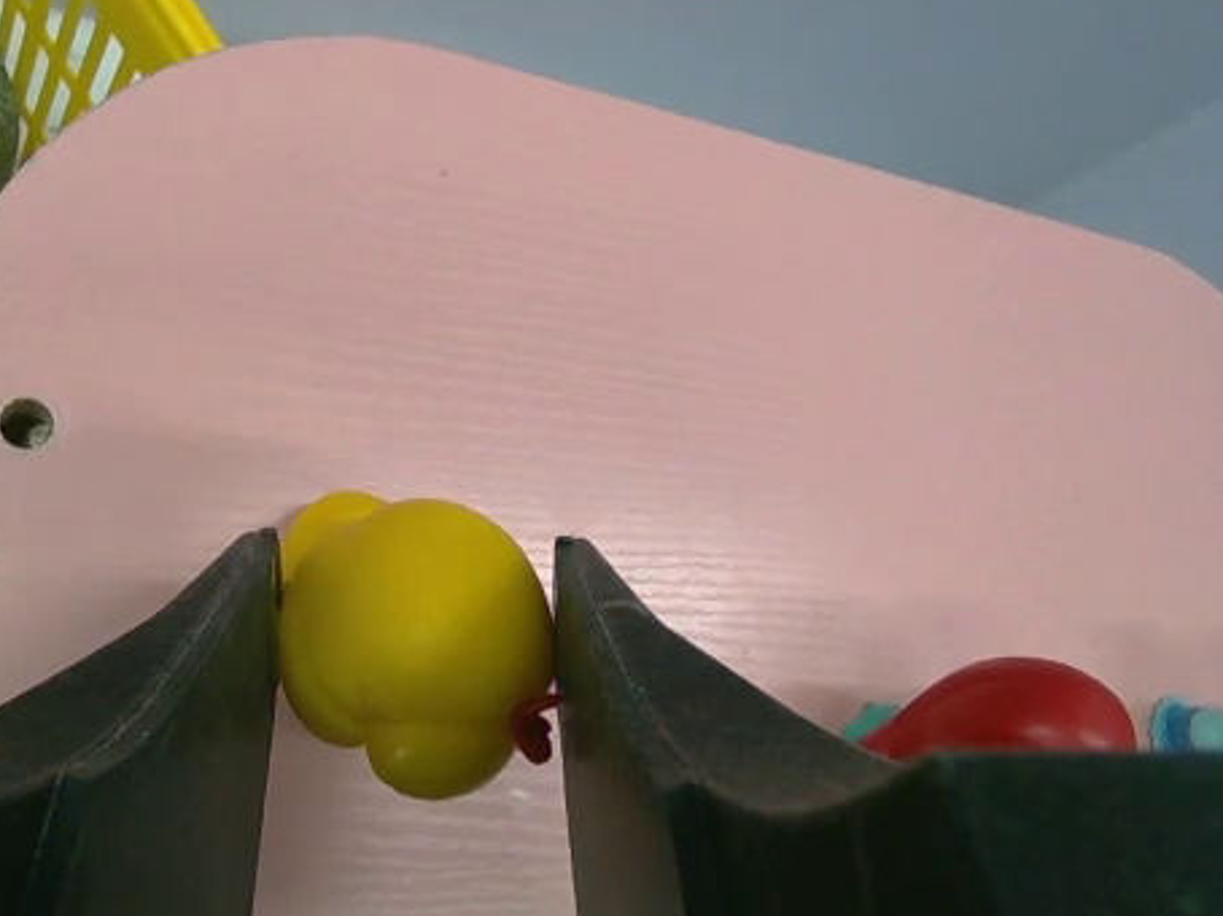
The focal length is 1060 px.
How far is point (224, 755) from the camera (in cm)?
10.4
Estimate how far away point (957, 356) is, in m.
0.264
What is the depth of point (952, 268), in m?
0.273
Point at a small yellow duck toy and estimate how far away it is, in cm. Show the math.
Pixel: (413, 612)
Edges: (418, 499), (418, 796)
Span in the image = 796 − 499 = 297 px
True span ≈ 3.7 cm
Depth = focal length × true span / span in the image = 1060 × 3.7 / 297 = 13.2 cm
